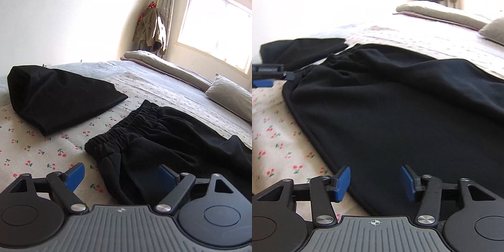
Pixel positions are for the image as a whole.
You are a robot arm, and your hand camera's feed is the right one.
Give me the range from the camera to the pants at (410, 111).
It's roughly 11.0 in from the lens.
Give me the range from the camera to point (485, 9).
It's roughly 62.9 in from the lens.
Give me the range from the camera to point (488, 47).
It's roughly 23.2 in from the lens.
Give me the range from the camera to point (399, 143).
It's roughly 9.3 in from the lens.
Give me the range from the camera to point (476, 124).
It's roughly 9.5 in from the lens.
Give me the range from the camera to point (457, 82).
It's roughly 11.6 in from the lens.
